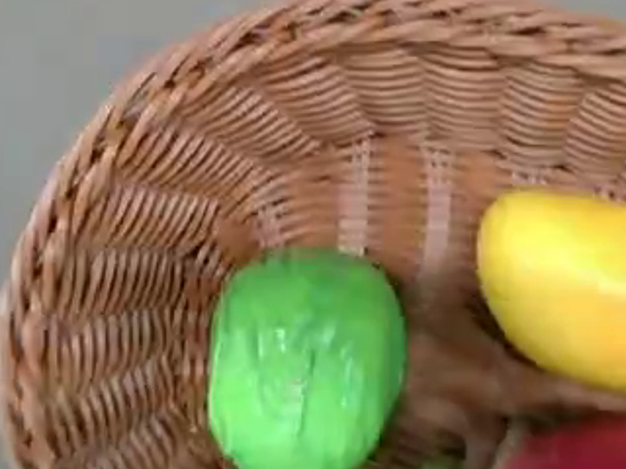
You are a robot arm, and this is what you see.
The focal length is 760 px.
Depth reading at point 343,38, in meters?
~0.222 metres
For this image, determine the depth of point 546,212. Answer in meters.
~0.232 metres
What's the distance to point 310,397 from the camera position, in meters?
~0.212 metres
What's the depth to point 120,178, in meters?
~0.244 metres
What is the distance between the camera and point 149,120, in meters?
~0.231 metres
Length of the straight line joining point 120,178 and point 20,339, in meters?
~0.058 metres
